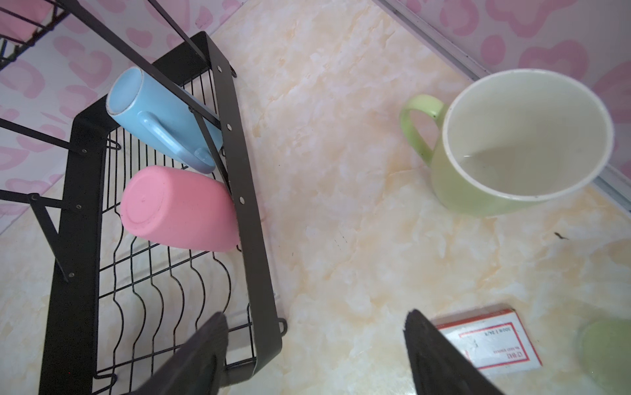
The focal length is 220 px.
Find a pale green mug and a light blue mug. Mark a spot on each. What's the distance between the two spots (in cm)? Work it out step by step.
Pale green mug: at (479, 195), depth ≈ 14.0 cm
Light blue mug: at (163, 116), depth ≈ 23.7 cm
Gap across the image ≈ 27.8 cm
Depth gap = 23.7 - 14.0 = 9.7 cm
Straight-line distance = √(gap across the image² + depth gap²) = √(27.8² + 9.7²) = 29.4 cm
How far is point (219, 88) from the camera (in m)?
0.289
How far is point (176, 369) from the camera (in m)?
0.065
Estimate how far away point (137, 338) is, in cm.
29.3
